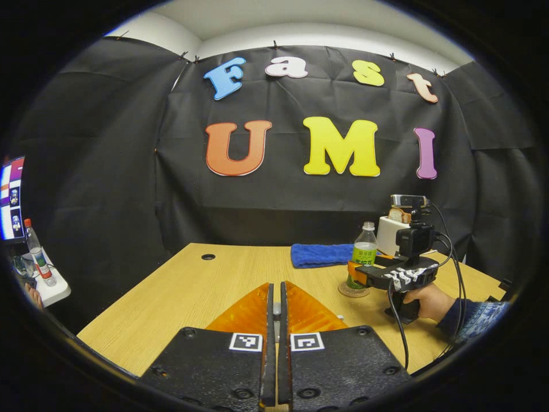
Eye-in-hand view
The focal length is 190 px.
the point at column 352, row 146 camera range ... 694 millimeters.
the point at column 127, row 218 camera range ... 586 millimeters.
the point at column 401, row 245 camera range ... 262 millimeters.
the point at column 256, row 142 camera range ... 749 millimeters.
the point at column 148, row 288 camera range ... 346 millimeters.
